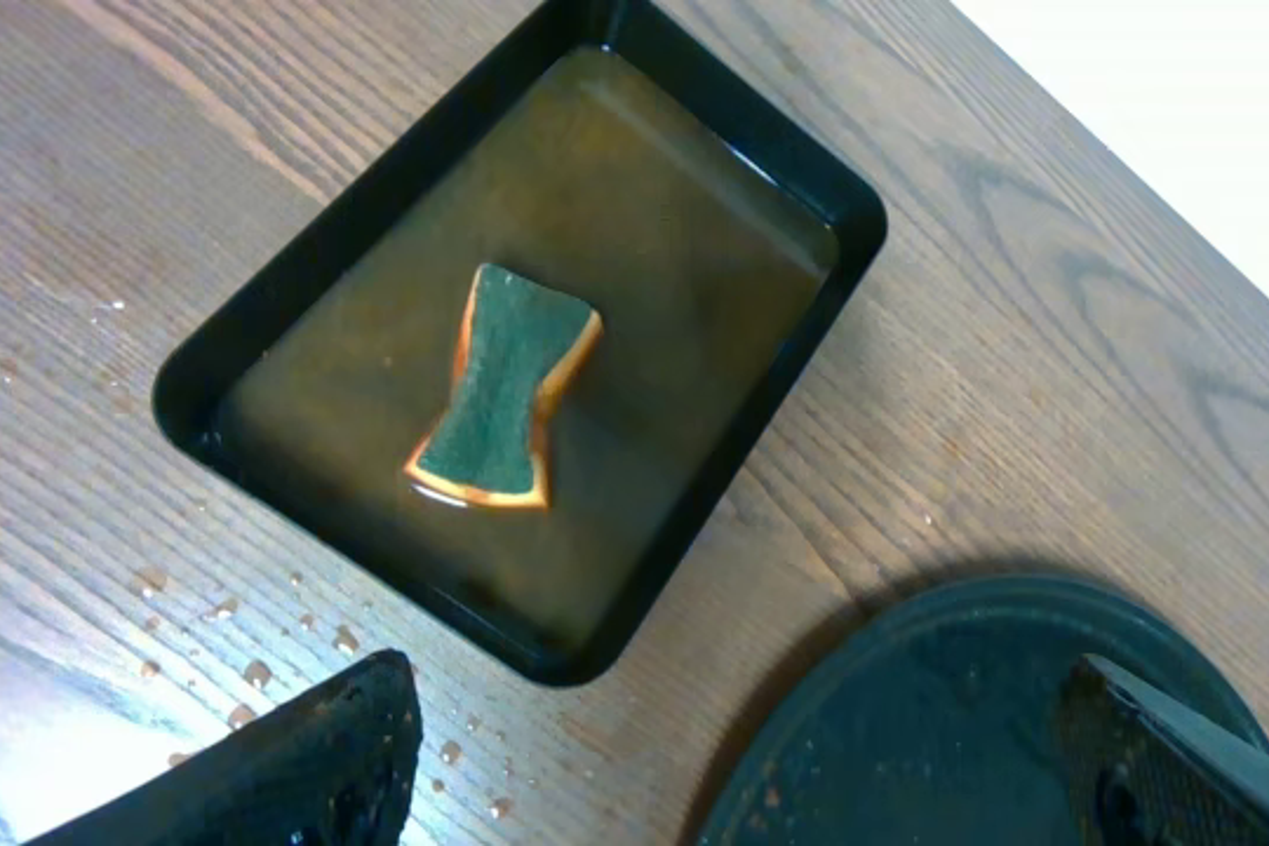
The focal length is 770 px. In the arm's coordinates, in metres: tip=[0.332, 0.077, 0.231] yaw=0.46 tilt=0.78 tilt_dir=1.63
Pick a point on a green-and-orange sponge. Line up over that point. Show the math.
Green-and-orange sponge: pixel (508, 388)
Where the gripper would land: (529, 639)
Error right in the image ≈ -0.017 m
Error up in the image ≈ 0.097 m
Image right, in the arm's axes = (cos(yaw), sin(yaw)) = (cos(0.46), sin(0.46)) = (0.896, 0.444)
Image up, in the arm's axes = (-sin(yaw), cos(yaw)) = (-0.444, 0.896)
Move = error right * image right + error up * image up = -0.017 * (0.896, 0.444) + 0.097 * (-0.444, 0.896) = (-0.058, 0.079) m
Target = tip + move = (0.332, 0.077) + (-0.058, 0.079) = (0.274, 0.156) m
Length of the move = sqrt((-0.058)^2 + 0.079^2) = 0.098 m
Lined up before moving (within 0.02 m)? 0.098 >= 0.02, so no
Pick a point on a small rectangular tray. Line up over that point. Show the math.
Small rectangular tray: pixel (755, 142)
Where the gripper would land: (529, 639)
Error right in the image ≈ 0.091 m
Error up in the image ≈ 0.237 m
Image right, in the arm's axes = (cos(yaw), sin(yaw)) = (cos(0.46), sin(0.46)) = (0.896, 0.444)
Image up, in the arm's axes = (-sin(yaw), cos(yaw)) = (-0.444, 0.896)
Move = error right * image right + error up * image up = 0.091 * (0.896, 0.444) + 0.237 * (-0.444, 0.896) = (-0.024, 0.253) m
Target = tip + move = (0.332, 0.077) + (-0.024, 0.253) = (0.308, 0.330) m
Length of the move = sqrt((-0.024)^2 + 0.253^2) = 0.254 m
Lined up before moving (within 0.02 m)? 0.254 >= 0.02, so no
